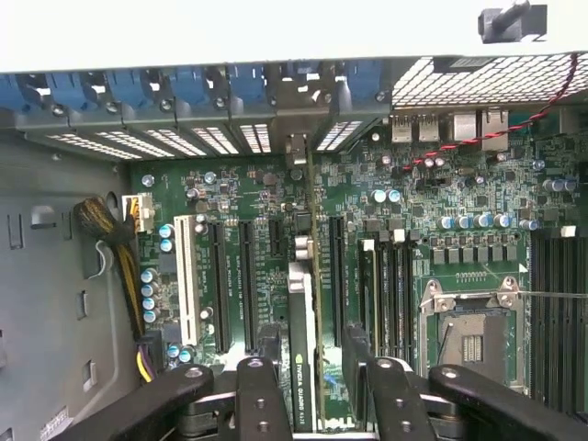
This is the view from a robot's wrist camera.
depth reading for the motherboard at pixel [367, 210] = 250 millimeters.
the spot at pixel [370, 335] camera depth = 253 millimeters.
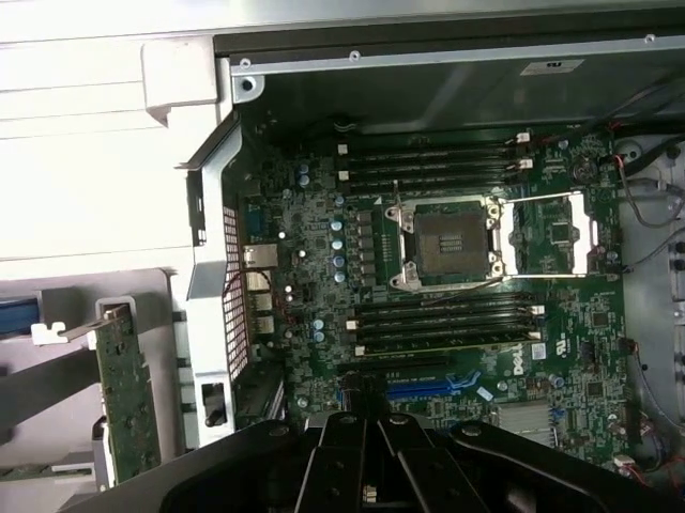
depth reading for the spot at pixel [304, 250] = 341 millimeters.
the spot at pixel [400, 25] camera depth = 189 millimeters.
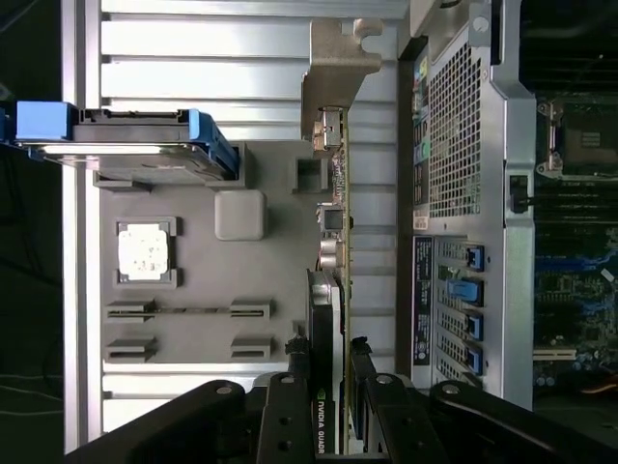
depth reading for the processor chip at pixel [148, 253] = 341 millimeters.
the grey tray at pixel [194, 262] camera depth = 358 millimeters.
